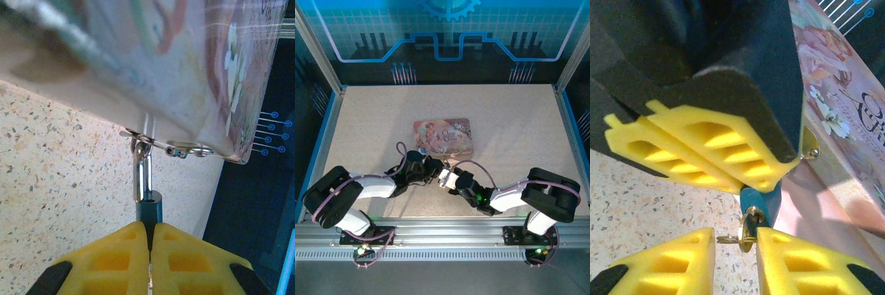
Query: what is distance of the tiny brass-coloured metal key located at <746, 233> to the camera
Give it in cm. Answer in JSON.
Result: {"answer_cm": 9.0}
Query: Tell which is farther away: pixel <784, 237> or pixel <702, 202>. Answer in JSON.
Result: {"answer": "pixel <702, 202>"}
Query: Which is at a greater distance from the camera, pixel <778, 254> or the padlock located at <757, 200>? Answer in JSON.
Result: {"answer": "padlock located at <757, 200>"}
